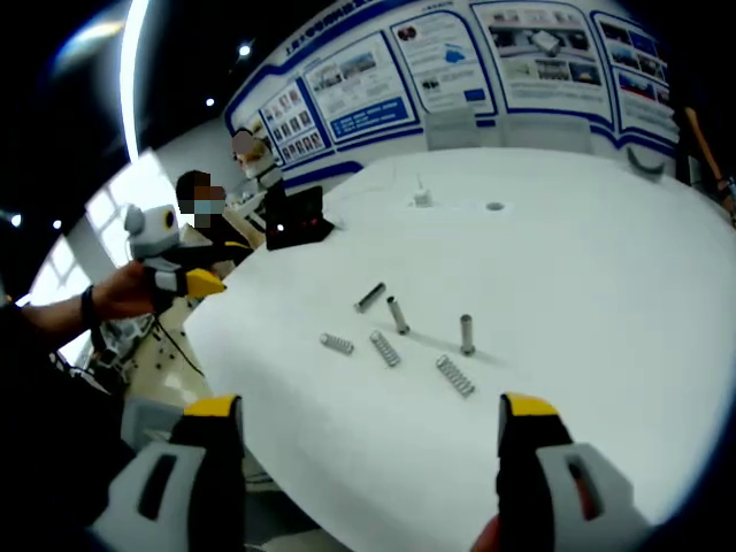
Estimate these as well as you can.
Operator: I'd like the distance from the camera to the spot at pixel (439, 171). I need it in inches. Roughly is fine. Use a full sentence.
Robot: The distance between the lens and the spot at pixel (439, 171) is 28 inches.
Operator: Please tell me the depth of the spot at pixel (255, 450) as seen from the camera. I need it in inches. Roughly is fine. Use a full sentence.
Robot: The distance between the lens and the spot at pixel (255, 450) is 9 inches.
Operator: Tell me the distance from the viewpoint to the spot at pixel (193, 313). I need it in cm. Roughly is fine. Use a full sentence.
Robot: The range from the camera to the spot at pixel (193, 313) is 58 centimeters.
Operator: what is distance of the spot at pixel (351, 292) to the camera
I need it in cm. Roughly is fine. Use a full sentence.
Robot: Looking through the camera, the spot at pixel (351, 292) is about 40 centimeters away.
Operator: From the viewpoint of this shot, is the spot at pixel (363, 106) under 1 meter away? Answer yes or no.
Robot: no
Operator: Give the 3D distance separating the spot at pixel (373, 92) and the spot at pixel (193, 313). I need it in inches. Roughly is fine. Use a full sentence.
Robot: Measured point to point, the spot at pixel (373, 92) and the spot at pixel (193, 313) are 94 inches apart.
